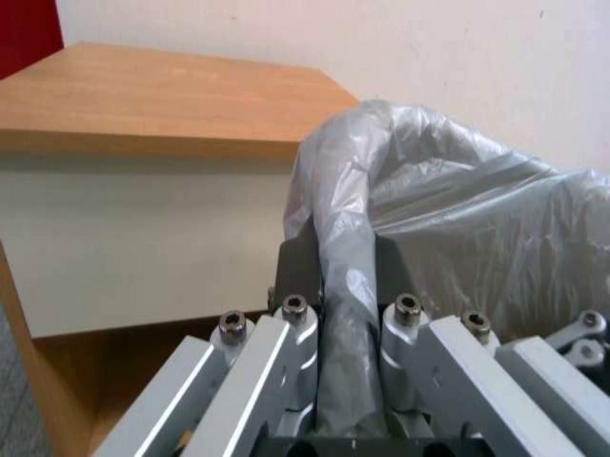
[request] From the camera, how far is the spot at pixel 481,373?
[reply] Roughly 66 mm.
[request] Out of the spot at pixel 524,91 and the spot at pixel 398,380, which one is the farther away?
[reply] The spot at pixel 524,91.
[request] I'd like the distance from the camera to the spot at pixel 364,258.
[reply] Roughly 103 mm.
